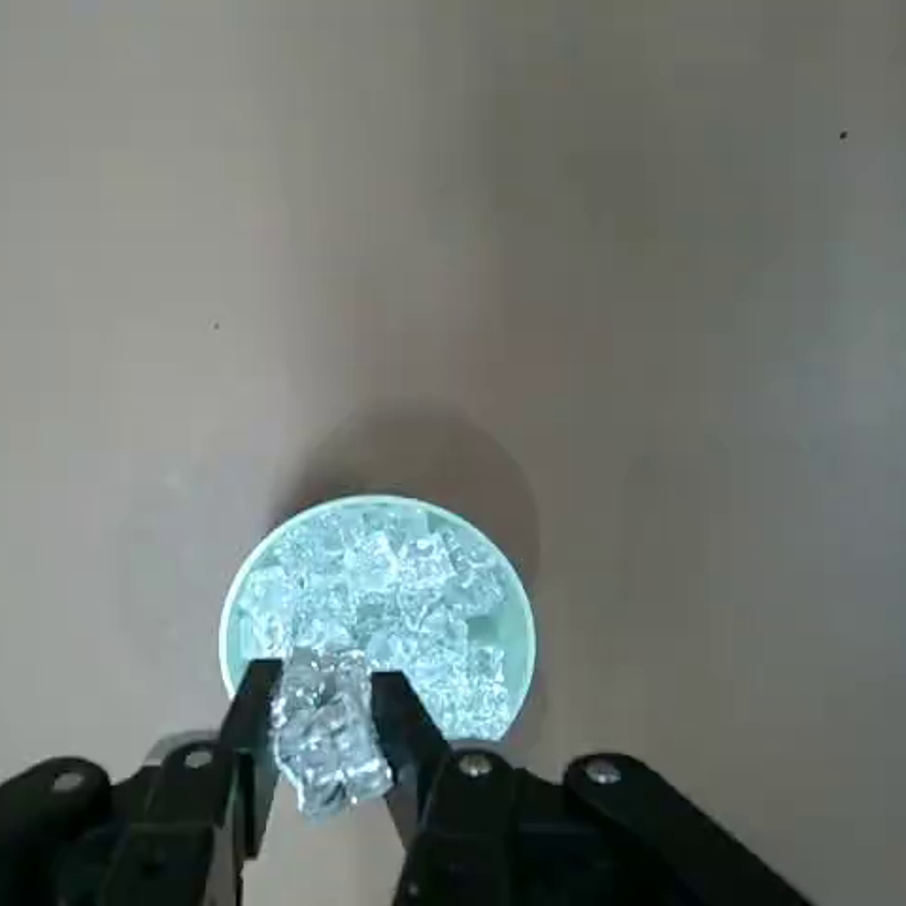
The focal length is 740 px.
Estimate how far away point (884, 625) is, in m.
0.367
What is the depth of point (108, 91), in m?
0.326
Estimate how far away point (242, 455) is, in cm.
35.2
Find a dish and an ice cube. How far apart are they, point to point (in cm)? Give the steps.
Dish: pixel (516, 608), depth ≈ 31.4 cm
Ice cube: pixel (321, 742), depth ≈ 13.4 cm
Difference across the image ≈ 7.1 cm
Depth difference = 31.4 − 13.4 = 18.0 cm
Distance = √(difference across the image² + depth difference²) = √(7.1² + 18.0²) = 19.3 cm
